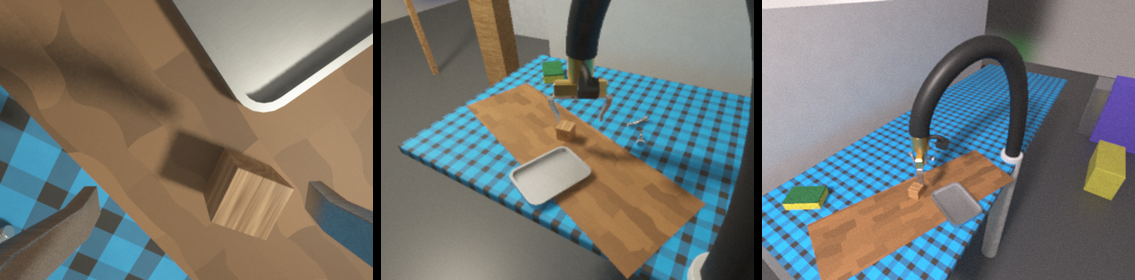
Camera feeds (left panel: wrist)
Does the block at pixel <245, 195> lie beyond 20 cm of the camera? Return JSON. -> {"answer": false}
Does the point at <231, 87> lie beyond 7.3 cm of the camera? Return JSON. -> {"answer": true}
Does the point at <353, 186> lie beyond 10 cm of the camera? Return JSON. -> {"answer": true}
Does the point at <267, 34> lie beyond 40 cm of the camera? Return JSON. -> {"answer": false}
